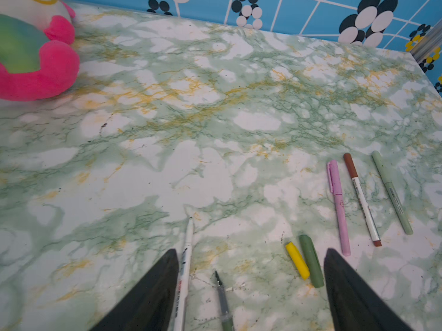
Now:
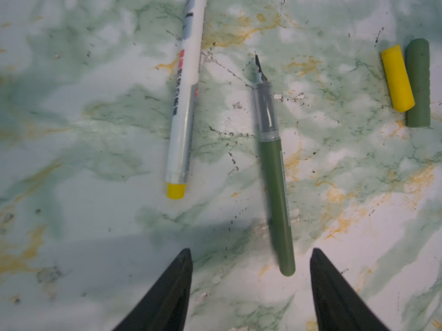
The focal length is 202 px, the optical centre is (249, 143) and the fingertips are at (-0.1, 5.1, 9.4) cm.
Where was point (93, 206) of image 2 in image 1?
out of view
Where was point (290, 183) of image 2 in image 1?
out of view
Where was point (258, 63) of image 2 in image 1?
[217, 274]
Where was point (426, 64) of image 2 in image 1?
[311, 247]
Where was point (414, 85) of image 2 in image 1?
[307, 261]
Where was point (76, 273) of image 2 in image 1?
out of view
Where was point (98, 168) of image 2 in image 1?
out of view
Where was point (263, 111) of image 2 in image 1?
[221, 303]
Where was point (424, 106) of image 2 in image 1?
[318, 273]
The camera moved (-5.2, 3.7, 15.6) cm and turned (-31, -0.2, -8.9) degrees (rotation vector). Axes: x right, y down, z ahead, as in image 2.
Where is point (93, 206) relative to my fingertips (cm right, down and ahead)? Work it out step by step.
In image 1: out of view, so can't triangulate
Estimated depth ≈ 9.8 cm
Right of the camera ≈ -7.6 cm
Down from the camera ≈ 2.9 cm
Offset = (right, down, depth) − fingertips = (-7.6, 2.9, 9.8) − (-0.1, 5.1, 9.4) = (-7.5, -2.2, 0.4) cm
Would closing now pinch that exact spot? no
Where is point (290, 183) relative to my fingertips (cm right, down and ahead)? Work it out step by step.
In image 1: out of view, so can't triangulate
Estimated depth ≈ 12.9 cm
Right of the camera ≈ 2.6 cm
Down from the camera ≈ 2.4 cm
Offset = (right, down, depth) − fingertips = (2.6, 2.4, 12.9) − (-0.1, 5.1, 9.4) = (2.7, -2.7, 3.5) cm
Would closing now pinch that exact spot? no
